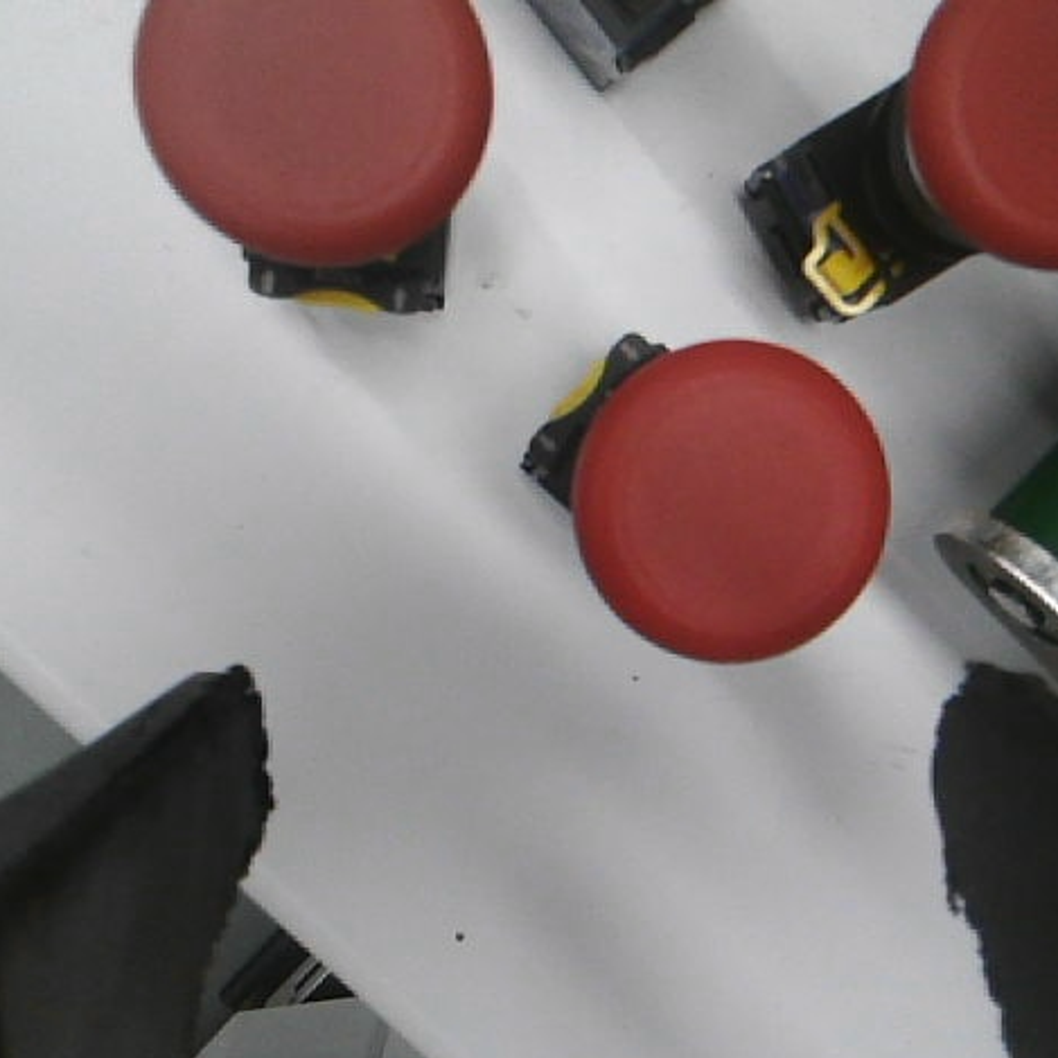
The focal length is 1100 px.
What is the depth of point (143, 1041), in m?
0.088
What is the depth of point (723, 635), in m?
0.129
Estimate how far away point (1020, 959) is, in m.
0.098
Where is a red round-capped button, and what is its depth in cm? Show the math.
Position in the image: (732, 483)
Edge pixels: (730, 341), (730, 659)
Span in pixels = 659 - 341 = 318 px
True span ~ 3.7 cm
Distance = focal length * true span / span in pixels = 1100 * 3.7 / 318 = 12.8 cm
